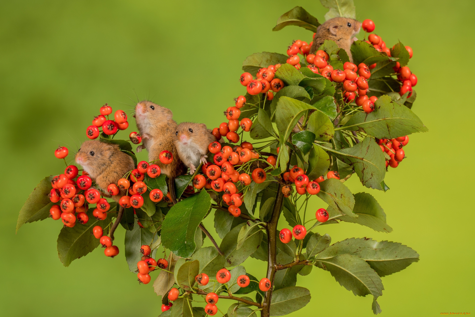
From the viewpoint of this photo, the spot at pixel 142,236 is 10.6 inches away.
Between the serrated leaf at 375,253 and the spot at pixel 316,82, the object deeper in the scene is the serrated leaf at 375,253.
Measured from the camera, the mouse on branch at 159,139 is 9.7 inches away.
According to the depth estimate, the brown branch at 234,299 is 8.8 inches from the camera.
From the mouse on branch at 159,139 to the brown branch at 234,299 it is 3.4 inches.
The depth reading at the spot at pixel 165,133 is 9.7 inches.
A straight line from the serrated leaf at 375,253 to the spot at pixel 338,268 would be 0.9 inches long.
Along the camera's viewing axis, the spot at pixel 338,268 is 9.7 inches out.
